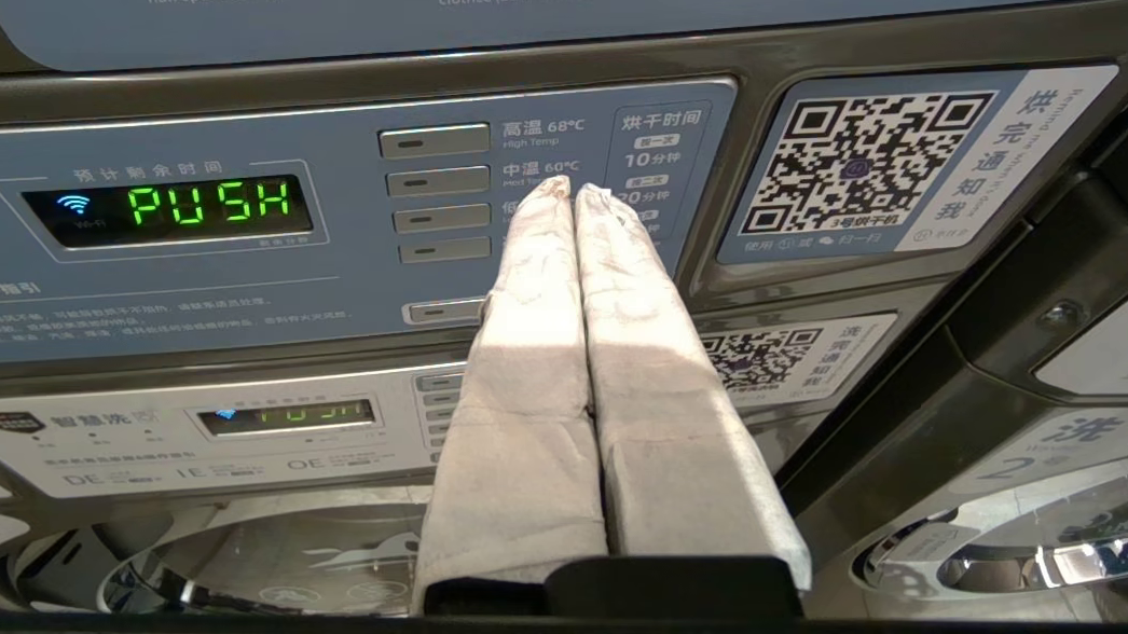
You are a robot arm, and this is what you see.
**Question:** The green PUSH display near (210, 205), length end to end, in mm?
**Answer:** 70 millimetres

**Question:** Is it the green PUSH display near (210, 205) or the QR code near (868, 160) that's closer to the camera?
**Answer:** the green PUSH display

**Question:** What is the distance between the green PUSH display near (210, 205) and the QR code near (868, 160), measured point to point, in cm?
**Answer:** 19.7 centimetres

